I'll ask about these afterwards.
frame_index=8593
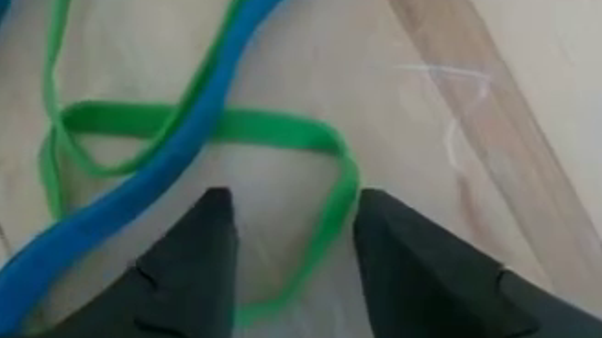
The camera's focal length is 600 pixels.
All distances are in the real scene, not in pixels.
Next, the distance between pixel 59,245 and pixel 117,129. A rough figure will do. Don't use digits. Twenty-three millimetres.
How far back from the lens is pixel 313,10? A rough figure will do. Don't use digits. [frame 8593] One hundred sixteen millimetres.
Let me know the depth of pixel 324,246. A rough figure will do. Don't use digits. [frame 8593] One hundred ten millimetres.
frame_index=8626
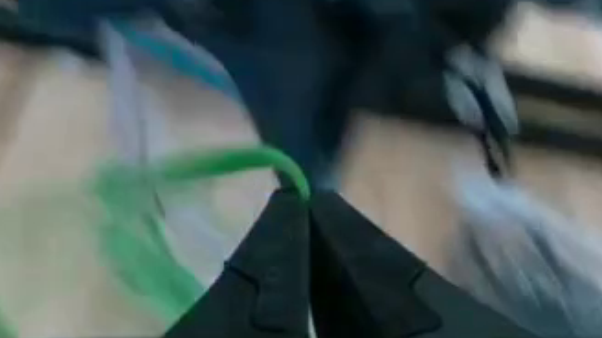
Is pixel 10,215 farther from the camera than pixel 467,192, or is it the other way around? Pixel 467,192.
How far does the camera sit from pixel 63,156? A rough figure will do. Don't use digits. Three hundred fifty-seven millimetres.
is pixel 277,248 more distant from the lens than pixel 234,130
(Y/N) N.
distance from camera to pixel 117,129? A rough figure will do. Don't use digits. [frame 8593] One hundred eight millimetres.
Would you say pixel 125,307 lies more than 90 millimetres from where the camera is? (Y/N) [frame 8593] N.
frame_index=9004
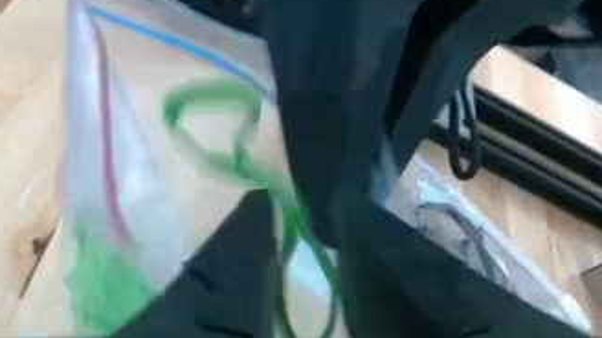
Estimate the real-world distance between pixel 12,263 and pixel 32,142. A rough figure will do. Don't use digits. Seventy millimetres.
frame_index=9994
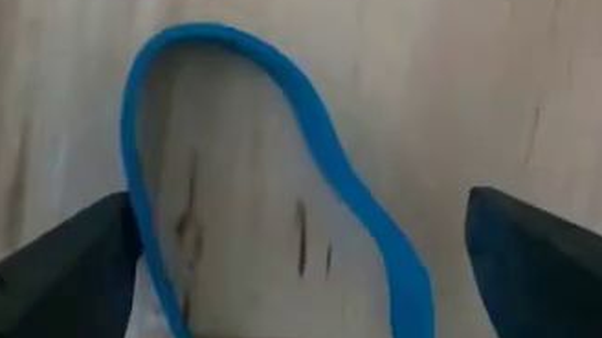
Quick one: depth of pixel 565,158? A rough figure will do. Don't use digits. One hundred twenty-eight millimetres.
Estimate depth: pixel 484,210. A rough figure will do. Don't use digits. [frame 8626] Four hundred eight millimetres.
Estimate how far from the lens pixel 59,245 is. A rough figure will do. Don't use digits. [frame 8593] Ninety-nine millimetres.
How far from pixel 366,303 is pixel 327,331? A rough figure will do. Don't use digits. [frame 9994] Ten millimetres.
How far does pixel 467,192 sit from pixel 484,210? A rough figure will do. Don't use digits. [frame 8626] Twenty-three millimetres.
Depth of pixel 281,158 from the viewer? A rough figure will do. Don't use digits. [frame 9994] One hundred fifteen millimetres.
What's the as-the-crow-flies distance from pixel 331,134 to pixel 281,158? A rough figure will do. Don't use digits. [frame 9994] Eleven millimetres.
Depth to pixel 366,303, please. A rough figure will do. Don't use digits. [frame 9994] One hundred twenty-four millimetres.
